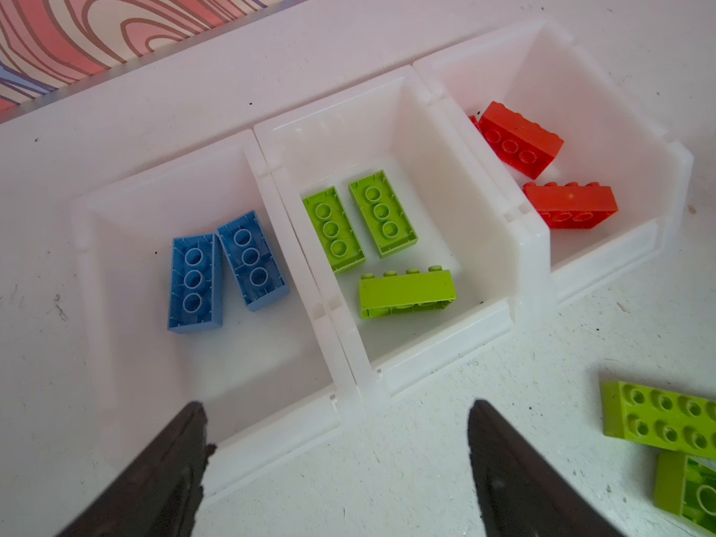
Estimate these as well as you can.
If the image were flipped top-to-bottom, would the red lego at (573, 206) lie to the left or right of the green brick at (383, 214)? -> right
For a person standing opposite the camera and facing it, which side of the blue brick at (262, 286) is the green brick at (383, 214) on from their point of view, left or right? -> left
To protect a centred gripper from the red lego at (573, 206), on which side should a bumper pad go, right or left? -> right
